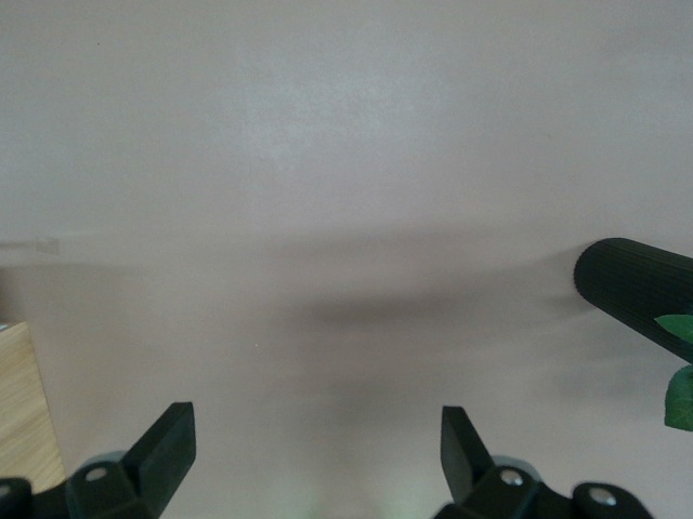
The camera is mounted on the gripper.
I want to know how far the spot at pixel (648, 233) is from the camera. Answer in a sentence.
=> From the viewpoint of this photo, the spot at pixel (648, 233) is 0.537 m away.
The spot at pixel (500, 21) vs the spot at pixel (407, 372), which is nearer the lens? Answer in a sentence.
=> Comparing the spot at pixel (500, 21) and the spot at pixel (407, 372), the smaller distance from the camera belongs to the spot at pixel (500, 21).
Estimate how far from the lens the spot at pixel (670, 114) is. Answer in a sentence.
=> Relative to the camera, the spot at pixel (670, 114) sits at a depth of 0.504 m.
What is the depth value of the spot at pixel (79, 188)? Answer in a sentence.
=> Relative to the camera, the spot at pixel (79, 188) sits at a depth of 0.527 m.
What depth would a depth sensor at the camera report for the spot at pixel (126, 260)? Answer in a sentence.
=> The distance between the lens and the spot at pixel (126, 260) is 0.548 m.
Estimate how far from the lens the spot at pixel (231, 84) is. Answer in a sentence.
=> The distance between the camera and the spot at pixel (231, 84) comes out to 0.498 m.
